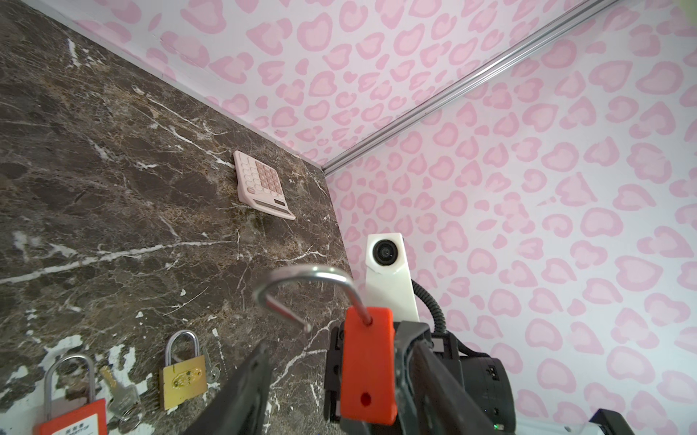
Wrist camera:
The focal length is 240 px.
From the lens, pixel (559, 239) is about 60 centimeters away.
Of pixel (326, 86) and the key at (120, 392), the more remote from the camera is pixel (326, 86).
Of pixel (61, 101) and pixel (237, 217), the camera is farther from pixel (237, 217).
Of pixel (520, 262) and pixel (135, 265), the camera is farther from pixel (520, 262).
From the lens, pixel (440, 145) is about 75 centimeters away.
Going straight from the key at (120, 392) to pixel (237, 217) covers 27 centimeters.
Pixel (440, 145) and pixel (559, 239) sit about 38 centimeters from each other.
